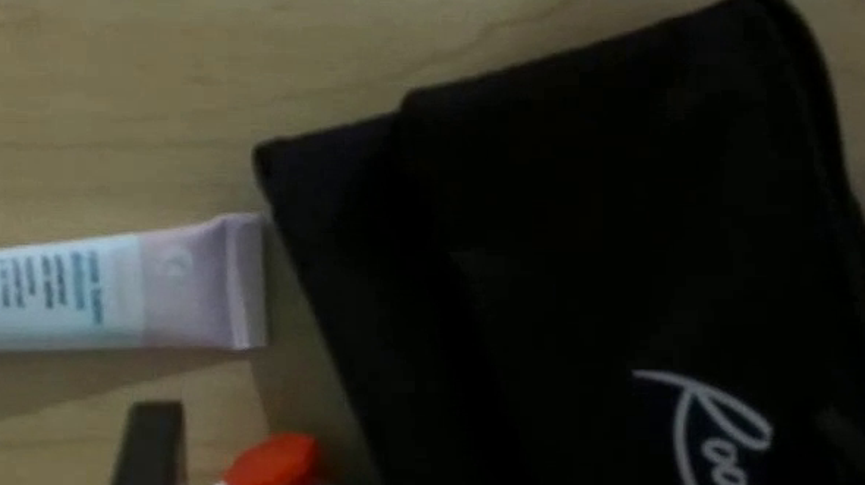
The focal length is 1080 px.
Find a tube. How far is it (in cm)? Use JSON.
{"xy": [160, 287], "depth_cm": 18.8}
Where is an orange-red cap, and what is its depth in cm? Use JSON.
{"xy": [270, 478], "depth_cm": 18.7}
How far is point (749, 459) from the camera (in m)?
0.180
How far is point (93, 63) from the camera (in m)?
0.189
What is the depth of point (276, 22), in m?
0.195
